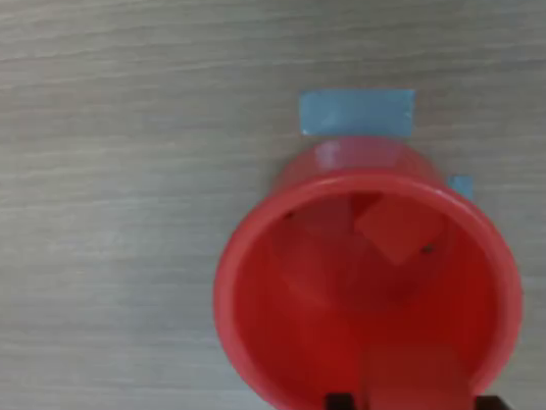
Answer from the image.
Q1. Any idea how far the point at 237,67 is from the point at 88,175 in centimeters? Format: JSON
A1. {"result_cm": 8.0}

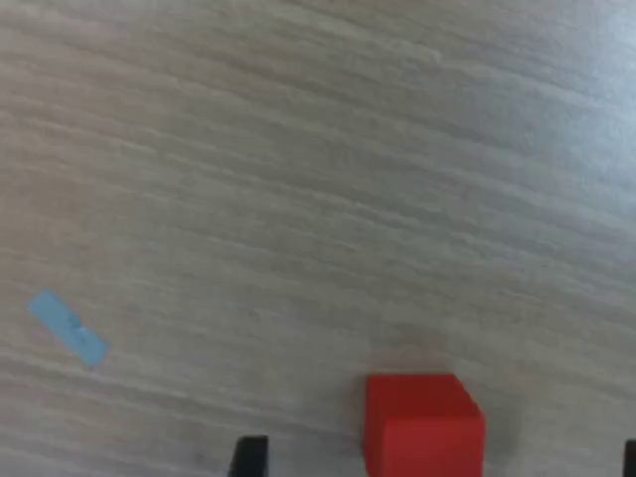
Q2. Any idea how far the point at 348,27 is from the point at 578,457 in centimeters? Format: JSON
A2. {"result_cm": 13.8}

